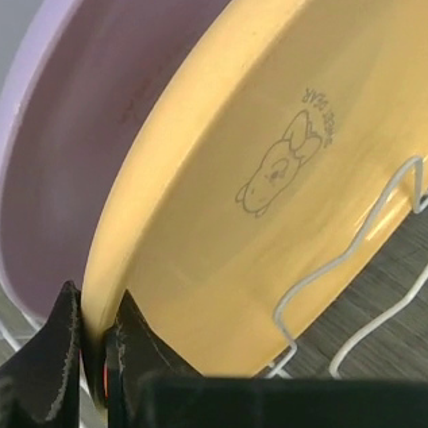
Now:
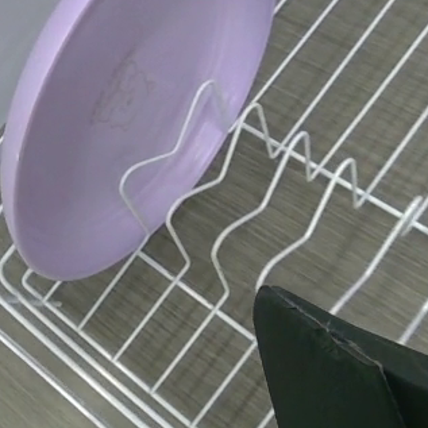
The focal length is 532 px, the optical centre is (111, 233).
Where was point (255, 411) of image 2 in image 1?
out of view
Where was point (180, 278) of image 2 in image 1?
out of view
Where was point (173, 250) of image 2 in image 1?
hidden
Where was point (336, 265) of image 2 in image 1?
out of view
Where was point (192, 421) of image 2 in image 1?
out of view
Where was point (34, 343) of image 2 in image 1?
out of view
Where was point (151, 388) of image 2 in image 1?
out of view
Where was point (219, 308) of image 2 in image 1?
out of view
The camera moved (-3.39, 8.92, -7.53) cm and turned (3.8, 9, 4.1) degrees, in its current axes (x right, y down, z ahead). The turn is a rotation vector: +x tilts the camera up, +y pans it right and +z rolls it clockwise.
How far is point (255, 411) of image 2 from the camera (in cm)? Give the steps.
Same point in image 1: out of view, so can't triangulate
Depth by eye: about 31.4 cm
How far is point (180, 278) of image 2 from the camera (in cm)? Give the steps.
Same point in image 1: out of view, so can't triangulate
Depth by eye: about 34.4 cm
